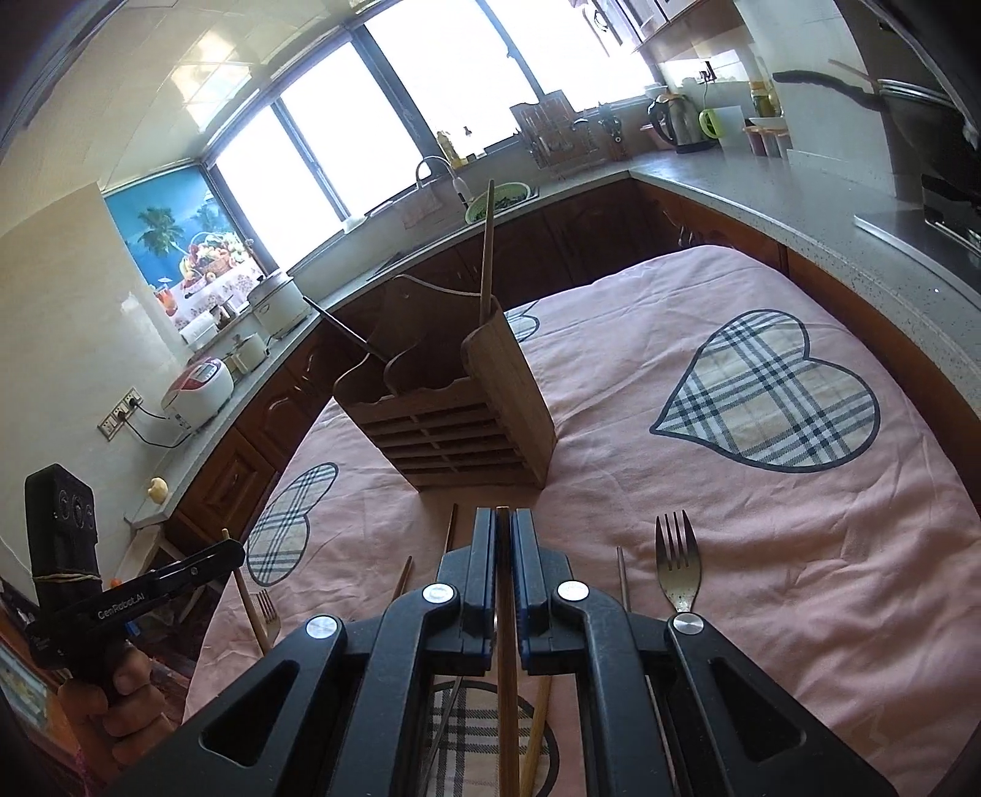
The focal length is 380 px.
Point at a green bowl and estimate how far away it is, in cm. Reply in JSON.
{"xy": [509, 195], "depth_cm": 145.0}
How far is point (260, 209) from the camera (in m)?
1.794
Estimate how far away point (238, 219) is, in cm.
174.7
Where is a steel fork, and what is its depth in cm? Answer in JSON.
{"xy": [679, 563], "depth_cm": 19.0}
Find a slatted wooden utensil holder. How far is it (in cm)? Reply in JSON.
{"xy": [447, 400], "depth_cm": 24.9}
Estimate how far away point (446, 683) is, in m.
0.193
